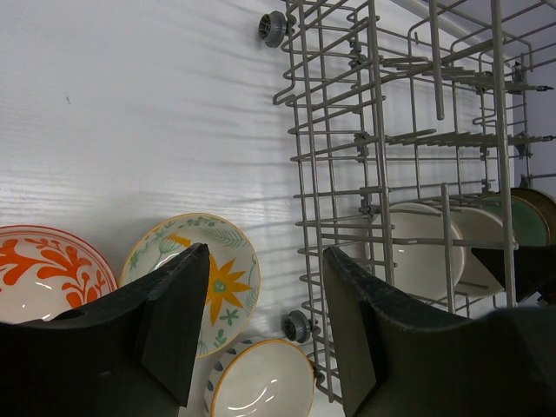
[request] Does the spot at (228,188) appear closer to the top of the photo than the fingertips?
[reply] Yes.
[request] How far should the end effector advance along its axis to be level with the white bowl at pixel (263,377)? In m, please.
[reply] 0.007 m.
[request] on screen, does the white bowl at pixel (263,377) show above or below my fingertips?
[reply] Below.
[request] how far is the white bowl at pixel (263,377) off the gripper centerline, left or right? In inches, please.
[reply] 0.5 in to the left.
